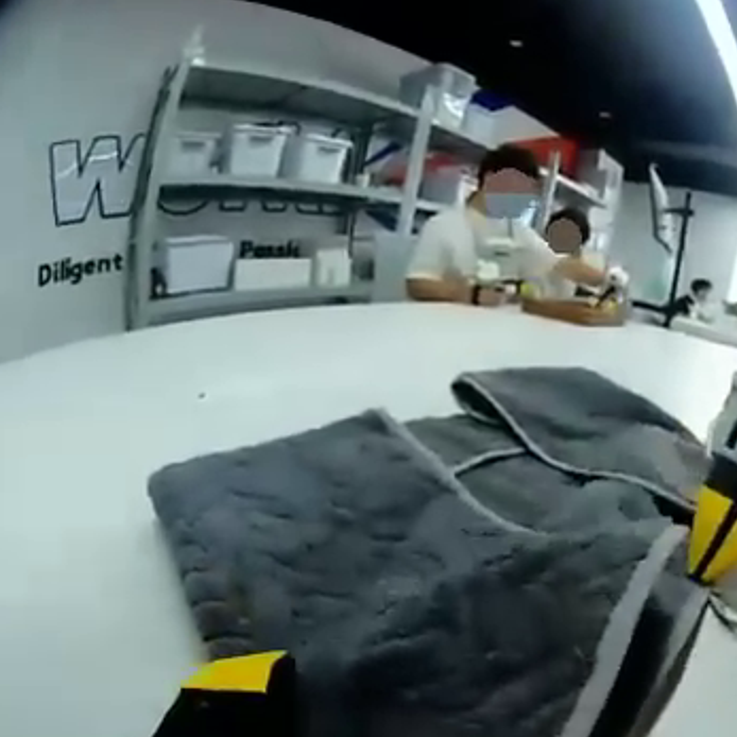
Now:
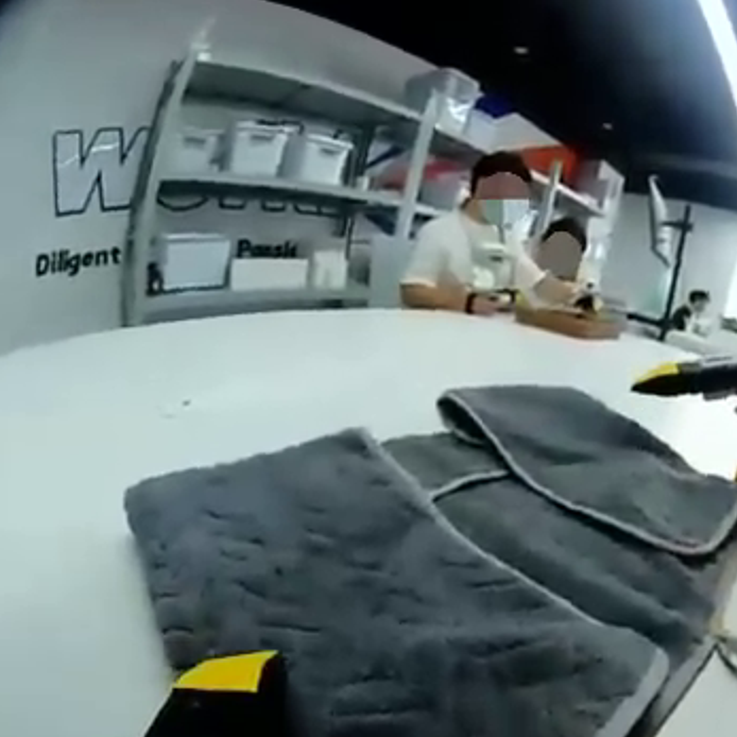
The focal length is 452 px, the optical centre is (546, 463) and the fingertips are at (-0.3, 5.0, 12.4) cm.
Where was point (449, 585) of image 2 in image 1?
[470, 552]
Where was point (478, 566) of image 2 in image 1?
[498, 534]
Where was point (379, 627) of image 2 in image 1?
[402, 593]
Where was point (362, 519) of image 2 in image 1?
[385, 493]
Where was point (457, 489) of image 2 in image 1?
[477, 465]
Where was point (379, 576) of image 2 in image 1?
[402, 546]
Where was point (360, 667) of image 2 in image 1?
[387, 629]
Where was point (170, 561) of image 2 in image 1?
[200, 537]
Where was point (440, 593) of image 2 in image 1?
[462, 559]
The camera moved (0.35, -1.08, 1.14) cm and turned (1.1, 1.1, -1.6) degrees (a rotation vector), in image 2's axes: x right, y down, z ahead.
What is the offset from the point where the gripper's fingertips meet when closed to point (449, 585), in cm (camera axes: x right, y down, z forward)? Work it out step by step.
Match in image 1: (470, 552)
Lens distortion: too large to triangulate
Depth by eye ≈ 20.1 cm
Right of the camera ≈ -4.5 cm
Down from the camera ≈ 5.6 cm
Offset = (right, down, depth) - fingertips = (-4.5, 5.6, 20.1) - (-0.3, 5.0, 12.4) = (-4.2, 0.6, 7.7) cm
If I closed now, would that point be between the fingertips? no
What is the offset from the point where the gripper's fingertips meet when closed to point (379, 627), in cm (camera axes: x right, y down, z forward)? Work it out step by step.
Match in image 1: (402, 593)
Lens distortion: too large to triangulate
Depth by eye ≈ 16.0 cm
Right of the camera ≈ -6.6 cm
Down from the camera ≈ 6.4 cm
Offset = (right, down, depth) - fingertips = (-6.6, 6.4, 16.0) - (-0.3, 5.0, 12.4) = (-6.3, 1.4, 3.6) cm
If I closed now, would that point be between the fingertips? no
